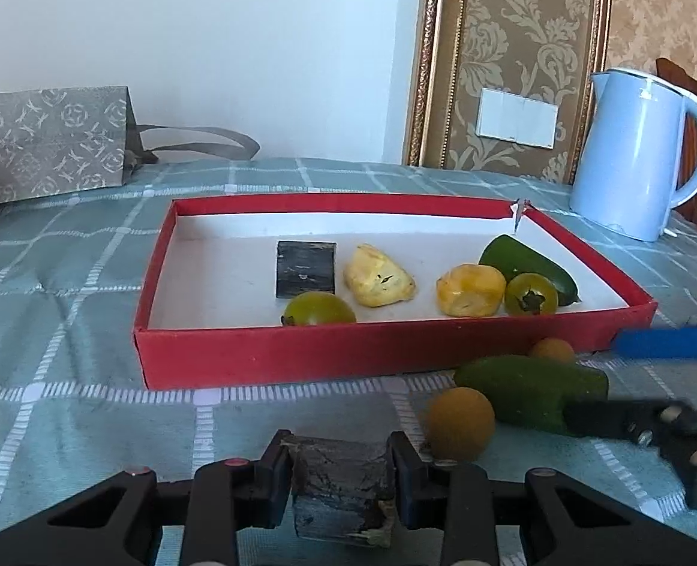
Query: Find the distance between the surface at column 144, row 155 and the surface at column 639, row 26.
(A) 107.0 centimeters
(B) 217.4 centimeters
Result: A
Query: What distance separates the surface at column 329, row 460 from the surface at column 568, row 175?
(A) 42.1 centimeters
(B) 89.7 centimeters
Result: B
Query: What's the distance to the surface at column 153, row 528 from the camera position?
(A) 7.6 centimeters
(B) 5.0 centimeters
Result: A
Query: Quick one: depth of the surface at column 424, row 325?
(A) 20.5 centimeters
(B) 37.7 centimeters
(C) 69.4 centimeters
(D) 11.1 centimeters
Result: A
